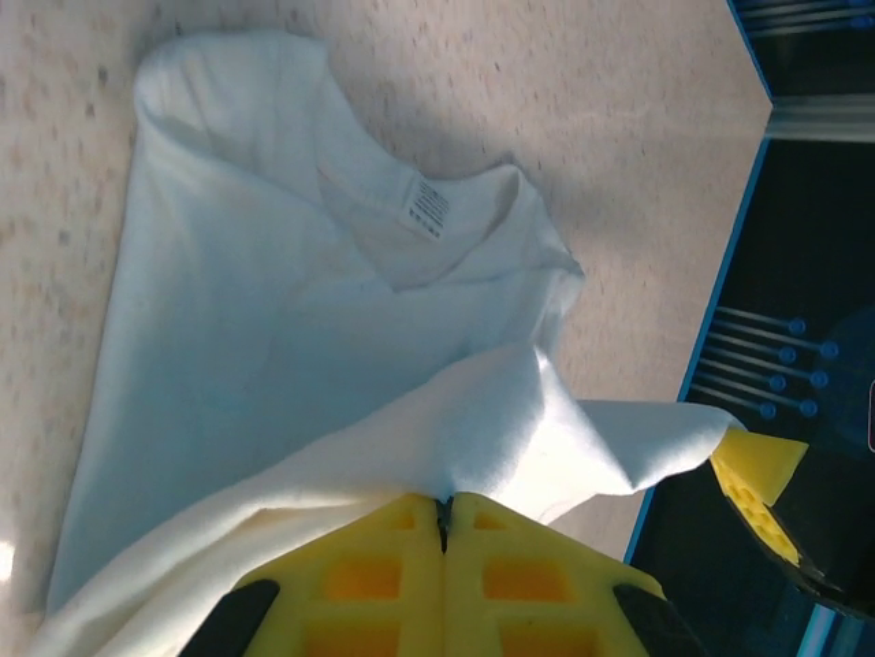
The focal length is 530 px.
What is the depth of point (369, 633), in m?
0.057
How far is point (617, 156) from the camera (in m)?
0.403
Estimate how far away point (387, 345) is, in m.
0.280
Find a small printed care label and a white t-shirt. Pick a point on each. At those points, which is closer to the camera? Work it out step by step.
Small printed care label: at (427, 208), depth ≈ 27.7 cm
White t-shirt: at (302, 279), depth ≈ 23.5 cm
Compare the depths: 23.5 < 27.7
Closer: white t-shirt
